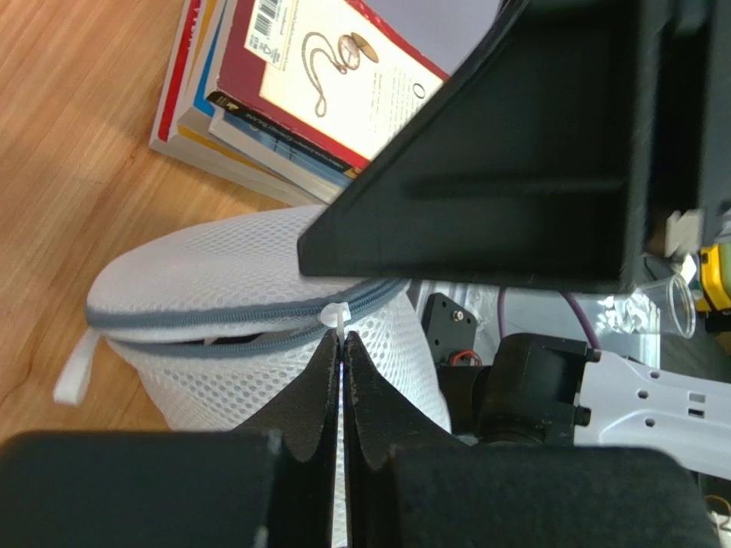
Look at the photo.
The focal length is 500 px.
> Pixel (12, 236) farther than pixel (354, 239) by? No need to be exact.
approx. 5 in
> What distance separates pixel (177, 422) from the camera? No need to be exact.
approx. 7 in
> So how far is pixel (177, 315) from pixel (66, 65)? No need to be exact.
approx. 9 in
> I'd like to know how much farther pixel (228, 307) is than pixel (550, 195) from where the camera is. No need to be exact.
approx. 2 in
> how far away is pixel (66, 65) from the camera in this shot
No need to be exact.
approx. 12 in
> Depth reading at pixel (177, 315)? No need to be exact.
approx. 7 in
